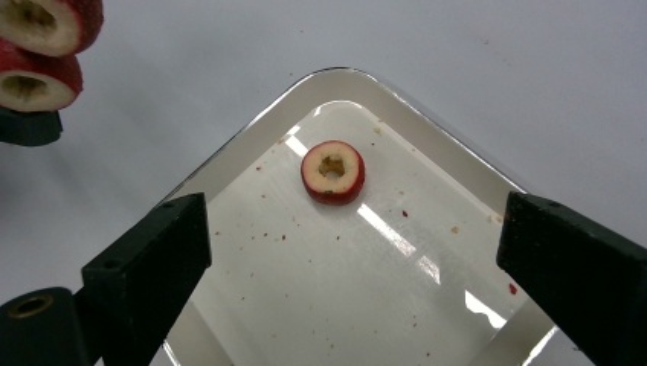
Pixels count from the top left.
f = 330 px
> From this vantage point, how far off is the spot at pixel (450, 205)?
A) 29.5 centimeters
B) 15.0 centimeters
B
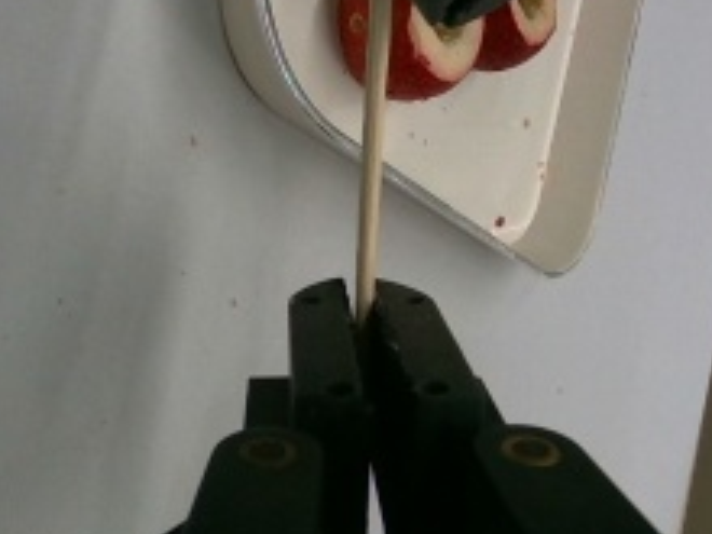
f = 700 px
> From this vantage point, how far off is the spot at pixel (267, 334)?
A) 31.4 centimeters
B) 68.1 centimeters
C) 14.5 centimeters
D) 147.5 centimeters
C
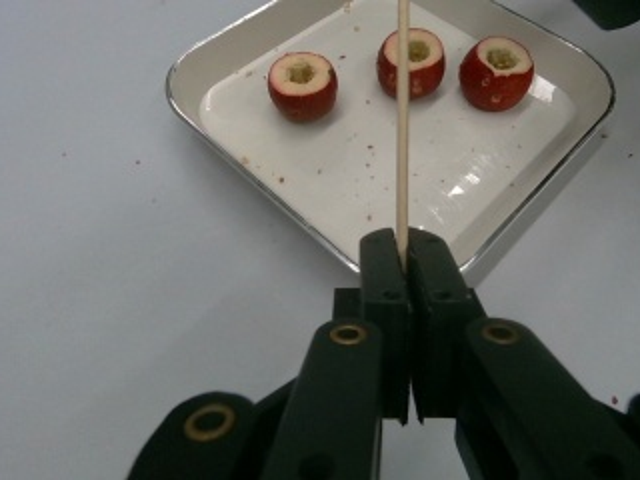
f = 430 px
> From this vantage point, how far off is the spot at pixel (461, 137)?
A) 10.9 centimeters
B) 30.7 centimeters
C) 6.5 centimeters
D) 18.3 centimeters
D
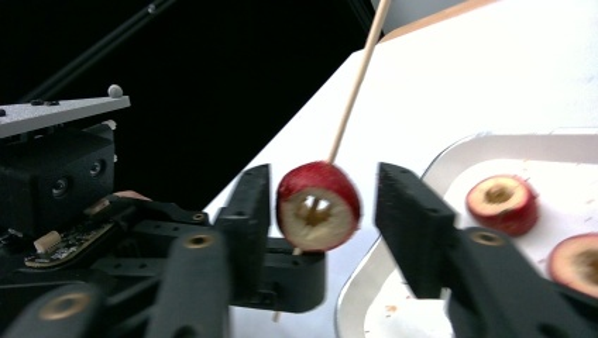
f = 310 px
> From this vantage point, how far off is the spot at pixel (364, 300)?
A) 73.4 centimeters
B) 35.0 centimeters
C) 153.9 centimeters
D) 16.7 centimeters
D
